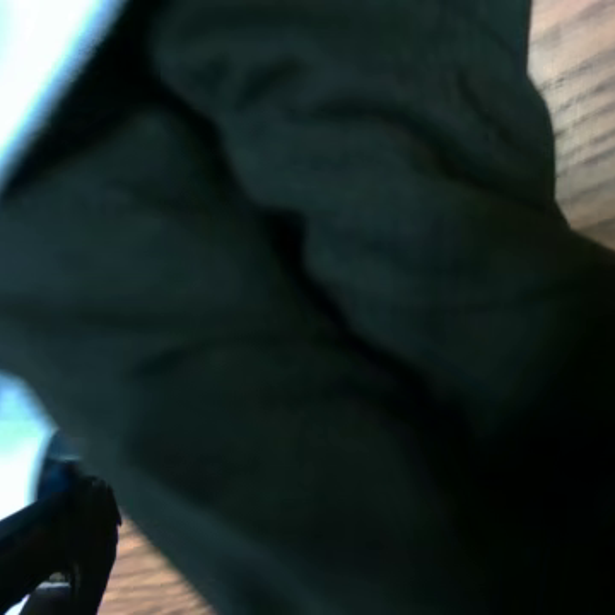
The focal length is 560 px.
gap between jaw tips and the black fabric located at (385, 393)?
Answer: approx. 0.035 meters
